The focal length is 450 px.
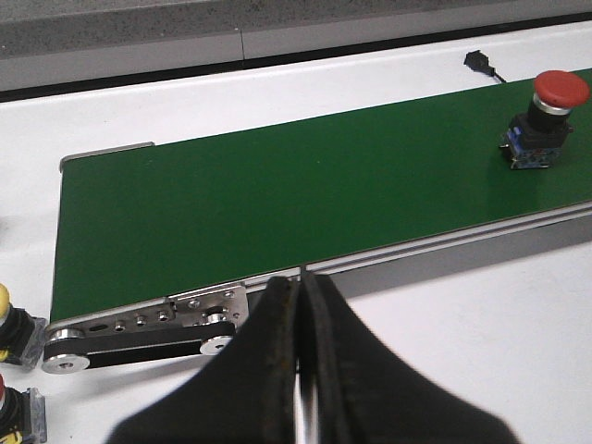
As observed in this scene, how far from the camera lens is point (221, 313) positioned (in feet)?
1.07

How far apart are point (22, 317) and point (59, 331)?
6.4cm

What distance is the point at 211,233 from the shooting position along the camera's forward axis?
34.0 centimetres

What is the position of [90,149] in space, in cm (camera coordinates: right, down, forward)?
(-22.2, -5.6, 49.0)

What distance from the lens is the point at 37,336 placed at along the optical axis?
34.4 centimetres

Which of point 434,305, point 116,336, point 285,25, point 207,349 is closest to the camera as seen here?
point 116,336

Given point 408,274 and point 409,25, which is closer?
point 408,274

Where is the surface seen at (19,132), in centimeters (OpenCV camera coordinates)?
(-30.5, -7.6, 50.4)

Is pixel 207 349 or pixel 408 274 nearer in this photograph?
pixel 207 349

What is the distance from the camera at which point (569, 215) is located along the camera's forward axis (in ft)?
1.18

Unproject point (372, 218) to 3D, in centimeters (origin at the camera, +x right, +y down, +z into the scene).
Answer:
(5.8, 1.3, 34.6)

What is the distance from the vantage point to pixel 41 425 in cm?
31.3

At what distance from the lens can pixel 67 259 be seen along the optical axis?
32.7 centimetres

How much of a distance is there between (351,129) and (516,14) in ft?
1.21

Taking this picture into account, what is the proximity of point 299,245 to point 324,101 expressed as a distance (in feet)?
0.85

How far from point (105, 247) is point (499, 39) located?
21.98 inches

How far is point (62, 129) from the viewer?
0.51 m

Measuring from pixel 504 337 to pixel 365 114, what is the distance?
22.1 cm

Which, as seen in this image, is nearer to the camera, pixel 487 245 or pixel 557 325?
pixel 557 325

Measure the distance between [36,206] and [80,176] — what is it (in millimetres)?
105

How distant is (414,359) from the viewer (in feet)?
1.15

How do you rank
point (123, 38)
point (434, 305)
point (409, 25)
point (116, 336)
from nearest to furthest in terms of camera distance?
point (116, 336) < point (434, 305) < point (123, 38) < point (409, 25)

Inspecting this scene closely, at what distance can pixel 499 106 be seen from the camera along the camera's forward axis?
42.4 centimetres
